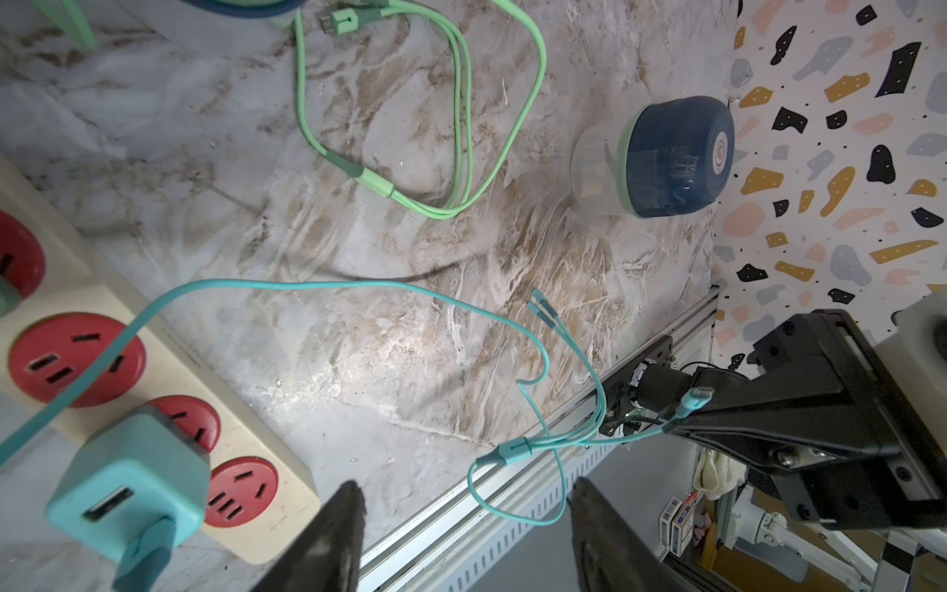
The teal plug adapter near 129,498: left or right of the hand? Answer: left
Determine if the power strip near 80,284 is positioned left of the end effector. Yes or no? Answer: yes
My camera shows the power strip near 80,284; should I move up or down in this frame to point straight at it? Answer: up
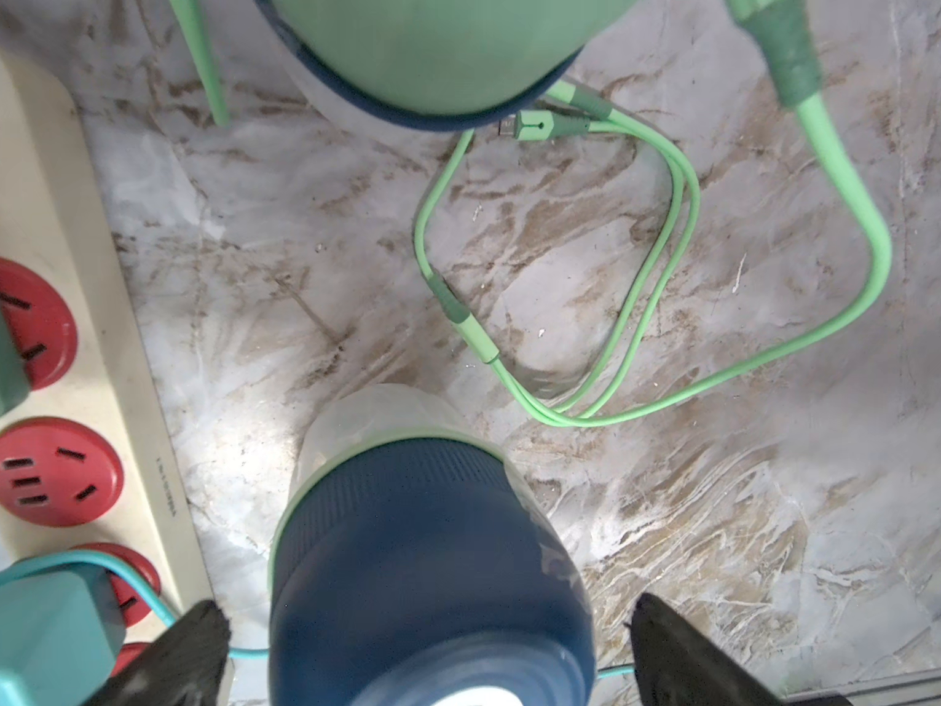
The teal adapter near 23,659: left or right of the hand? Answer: left
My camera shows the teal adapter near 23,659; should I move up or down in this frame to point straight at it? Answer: down
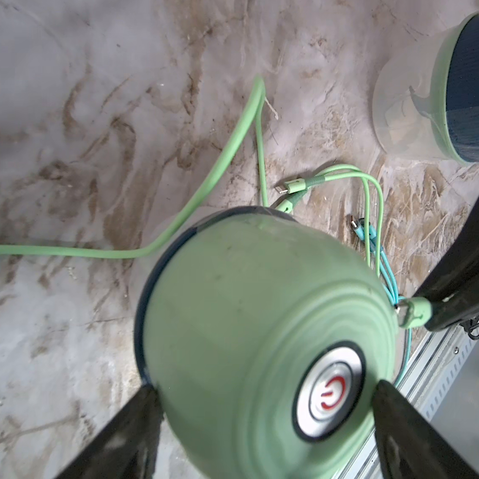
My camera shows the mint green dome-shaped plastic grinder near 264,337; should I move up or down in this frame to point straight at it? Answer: up
